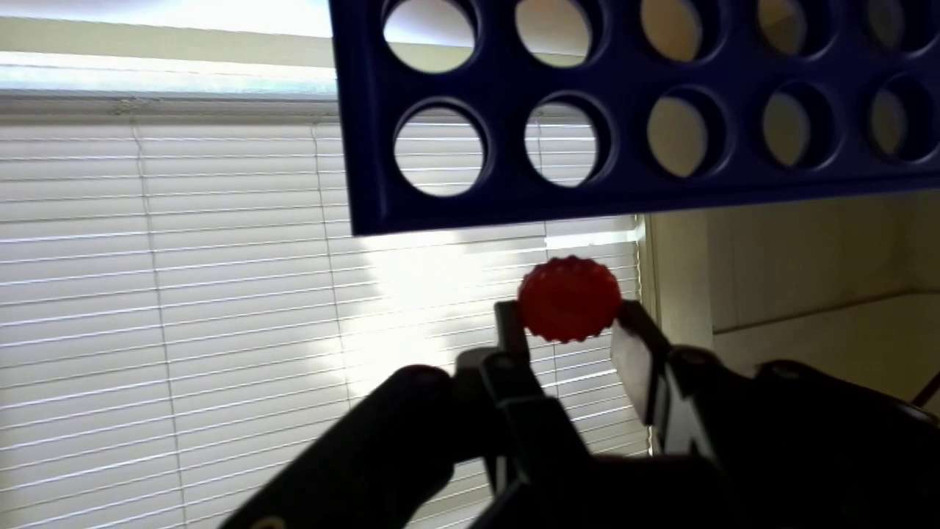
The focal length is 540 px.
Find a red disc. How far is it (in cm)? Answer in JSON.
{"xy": [569, 289], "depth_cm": 15.6}
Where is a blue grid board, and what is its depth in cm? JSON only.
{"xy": [501, 83], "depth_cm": 14.9}
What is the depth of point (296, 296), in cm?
68.9
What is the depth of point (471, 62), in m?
0.148
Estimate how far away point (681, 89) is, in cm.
15.6
